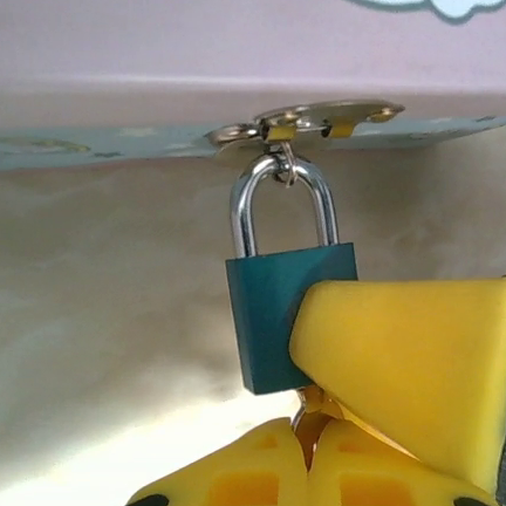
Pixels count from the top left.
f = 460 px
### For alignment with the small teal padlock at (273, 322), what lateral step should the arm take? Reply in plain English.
The side offset from the fingertips to the small teal padlock at (273, 322) works out to 7 millimeters to the left.

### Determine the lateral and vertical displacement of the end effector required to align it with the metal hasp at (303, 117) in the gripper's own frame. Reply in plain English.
In the plane normal to the approach direction, the tool must move to align with the metal hasp at (303, 117) by 1 millimeter to the left and 63 millimeters up.

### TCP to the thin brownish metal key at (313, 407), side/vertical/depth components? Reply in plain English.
Reaching the thin brownish metal key at (313, 407) means the fingers travel 0 millimeters to the right, 13 millimeters up and 2 millimeters back.

